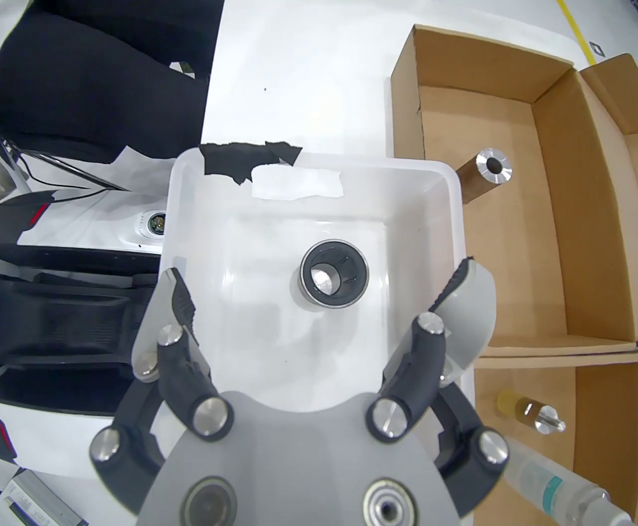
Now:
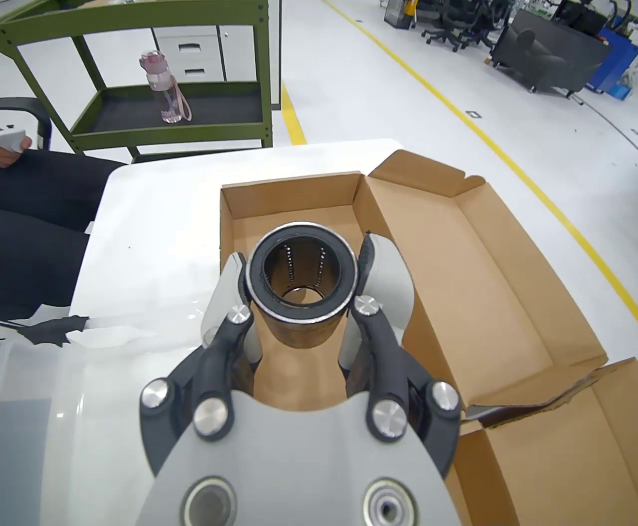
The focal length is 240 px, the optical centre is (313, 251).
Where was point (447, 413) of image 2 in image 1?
on the gripper
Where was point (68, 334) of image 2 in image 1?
[259, 167]
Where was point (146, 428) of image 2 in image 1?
on the gripper
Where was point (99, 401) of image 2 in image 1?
[249, 257]
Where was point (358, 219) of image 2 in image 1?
[536, 124]
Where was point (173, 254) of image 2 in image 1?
[322, 109]
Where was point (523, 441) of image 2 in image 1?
out of view
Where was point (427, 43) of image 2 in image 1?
out of view
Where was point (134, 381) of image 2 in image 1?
[288, 244]
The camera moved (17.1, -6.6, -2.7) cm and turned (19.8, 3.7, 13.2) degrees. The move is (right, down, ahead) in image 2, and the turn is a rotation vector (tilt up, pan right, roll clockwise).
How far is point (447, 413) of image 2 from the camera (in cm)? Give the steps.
Same point in image 1: it moves with the camera, so can't triangulate
Depth ≈ 6.3 cm
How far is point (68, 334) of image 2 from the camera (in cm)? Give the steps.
Same point in image 1: (259, 167)
Lens distortion: too large to triangulate
Depth ≈ 20.5 cm
